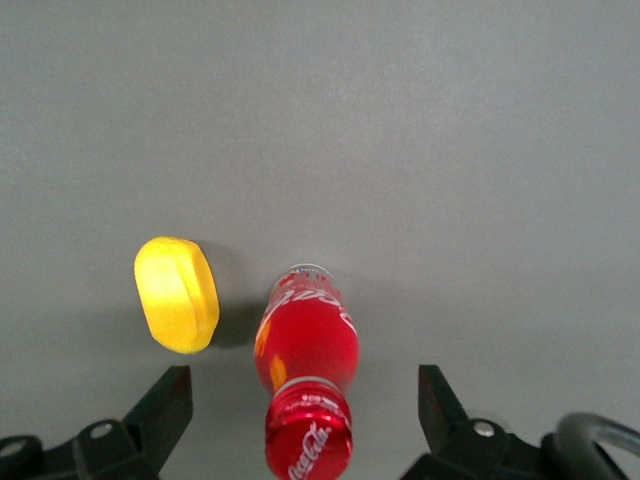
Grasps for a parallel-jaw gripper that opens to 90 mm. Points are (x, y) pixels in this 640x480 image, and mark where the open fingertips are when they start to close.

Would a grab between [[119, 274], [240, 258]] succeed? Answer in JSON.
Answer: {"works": true}

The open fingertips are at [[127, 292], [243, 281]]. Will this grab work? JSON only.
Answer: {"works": true}

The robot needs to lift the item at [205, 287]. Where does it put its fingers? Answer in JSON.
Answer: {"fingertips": [[132, 266], [234, 310]]}

